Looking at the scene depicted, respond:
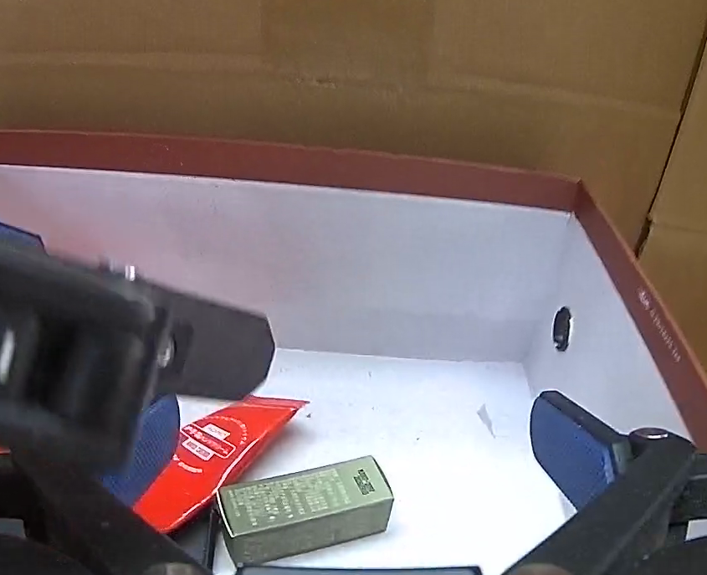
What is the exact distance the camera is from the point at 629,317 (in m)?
0.202

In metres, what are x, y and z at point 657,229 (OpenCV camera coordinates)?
(0.154, -0.028, 0.290)

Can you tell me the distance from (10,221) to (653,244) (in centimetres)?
31.5

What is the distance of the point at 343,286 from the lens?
0.279 m

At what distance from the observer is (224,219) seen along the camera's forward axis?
0.260 m

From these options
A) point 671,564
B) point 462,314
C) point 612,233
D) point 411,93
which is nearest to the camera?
point 671,564

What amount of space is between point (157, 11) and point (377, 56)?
0.091 metres

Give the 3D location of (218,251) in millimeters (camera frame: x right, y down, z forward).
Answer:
(-59, -15, 268)

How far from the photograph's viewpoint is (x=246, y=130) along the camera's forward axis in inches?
10.08

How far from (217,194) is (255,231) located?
2.3 centimetres

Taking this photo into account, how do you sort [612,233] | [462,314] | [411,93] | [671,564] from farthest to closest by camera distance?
[462,314] > [411,93] > [612,233] > [671,564]

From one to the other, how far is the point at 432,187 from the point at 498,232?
1.39 inches

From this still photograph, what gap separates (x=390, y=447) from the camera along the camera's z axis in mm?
264

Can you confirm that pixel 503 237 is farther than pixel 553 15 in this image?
Yes

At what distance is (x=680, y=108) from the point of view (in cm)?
25.2

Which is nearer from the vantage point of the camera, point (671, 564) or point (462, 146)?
point (671, 564)

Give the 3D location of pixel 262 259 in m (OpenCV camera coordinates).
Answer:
(-0.040, -0.012, 0.271)

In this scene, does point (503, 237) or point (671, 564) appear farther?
point (503, 237)

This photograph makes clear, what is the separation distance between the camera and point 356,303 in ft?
0.935

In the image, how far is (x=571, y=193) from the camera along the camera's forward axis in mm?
251

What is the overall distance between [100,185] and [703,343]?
1.104ft

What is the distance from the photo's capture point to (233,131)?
0.842 feet
